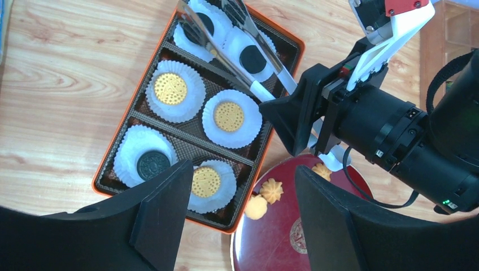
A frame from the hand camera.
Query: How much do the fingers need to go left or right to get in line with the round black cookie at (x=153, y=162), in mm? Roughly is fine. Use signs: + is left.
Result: +131
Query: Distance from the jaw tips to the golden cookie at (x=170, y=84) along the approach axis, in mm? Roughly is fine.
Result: 208
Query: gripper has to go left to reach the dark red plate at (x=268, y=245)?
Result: no
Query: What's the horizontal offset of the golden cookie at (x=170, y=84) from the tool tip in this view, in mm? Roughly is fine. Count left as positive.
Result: +112
